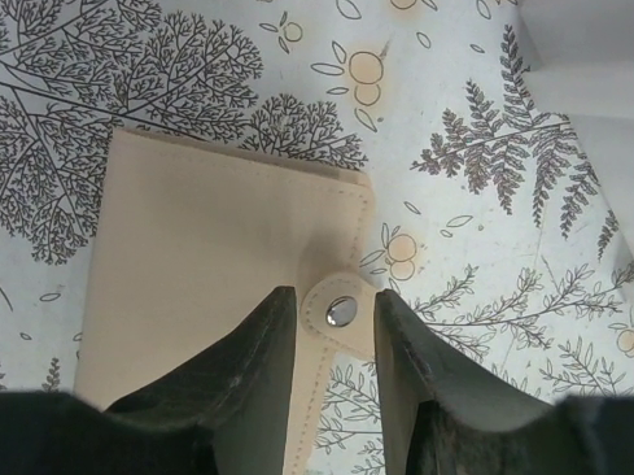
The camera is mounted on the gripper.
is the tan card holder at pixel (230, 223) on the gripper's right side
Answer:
no
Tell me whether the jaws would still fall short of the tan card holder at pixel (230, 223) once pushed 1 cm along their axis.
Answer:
yes
